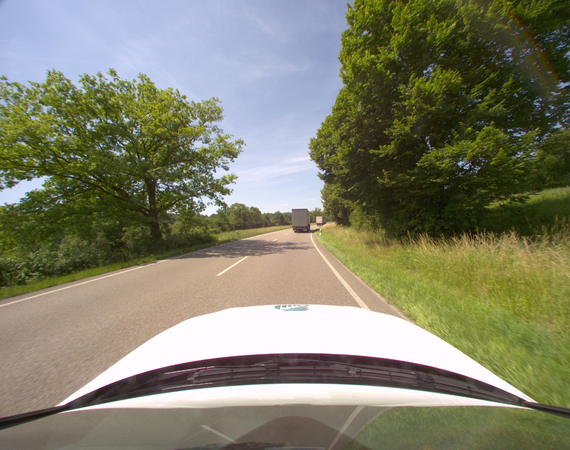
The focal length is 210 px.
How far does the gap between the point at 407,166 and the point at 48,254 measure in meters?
14.9

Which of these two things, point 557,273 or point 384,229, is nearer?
point 557,273

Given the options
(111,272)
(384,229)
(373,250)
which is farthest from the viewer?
(384,229)

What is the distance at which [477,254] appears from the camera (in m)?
5.48

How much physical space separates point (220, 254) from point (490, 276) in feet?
34.6

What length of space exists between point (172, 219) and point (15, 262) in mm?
8882

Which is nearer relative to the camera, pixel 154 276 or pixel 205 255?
pixel 154 276

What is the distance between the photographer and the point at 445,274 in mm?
5643

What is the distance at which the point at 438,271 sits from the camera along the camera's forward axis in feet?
19.7

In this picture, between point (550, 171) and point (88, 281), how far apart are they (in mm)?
46192

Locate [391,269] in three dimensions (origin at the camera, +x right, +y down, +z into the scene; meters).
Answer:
(3.11, 1.38, 6.49)

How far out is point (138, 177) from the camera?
47.5 ft

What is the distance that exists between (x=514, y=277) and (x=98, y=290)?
9.10 m

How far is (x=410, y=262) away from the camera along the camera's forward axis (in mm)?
7217

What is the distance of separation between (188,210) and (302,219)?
17887 mm

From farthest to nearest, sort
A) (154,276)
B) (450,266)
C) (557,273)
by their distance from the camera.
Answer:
(154,276) > (450,266) > (557,273)

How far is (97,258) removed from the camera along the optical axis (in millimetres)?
9860

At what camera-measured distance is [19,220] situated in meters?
11.2

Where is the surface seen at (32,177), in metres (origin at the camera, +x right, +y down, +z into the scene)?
(-14.46, -2.55, 12.04)

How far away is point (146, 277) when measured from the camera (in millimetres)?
6419

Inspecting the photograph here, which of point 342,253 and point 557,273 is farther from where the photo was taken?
point 342,253

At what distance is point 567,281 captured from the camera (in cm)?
361

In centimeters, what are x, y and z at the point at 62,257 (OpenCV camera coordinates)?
(-907, 135, 854)
